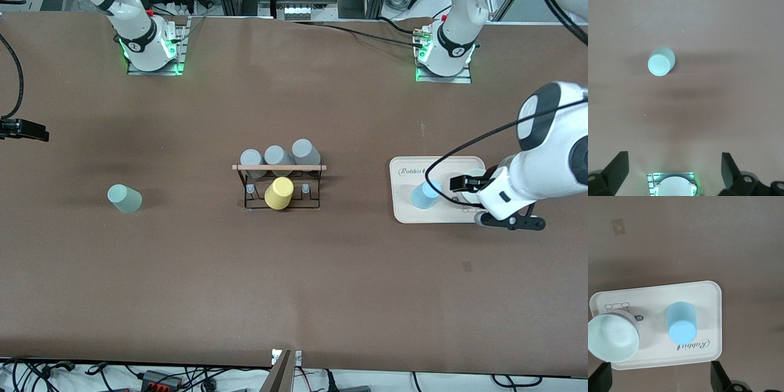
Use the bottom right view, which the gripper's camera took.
Query: How far is the bowl at (x=611, y=338) from the end of the gripper fingers?
Result: 28.2 centimetres
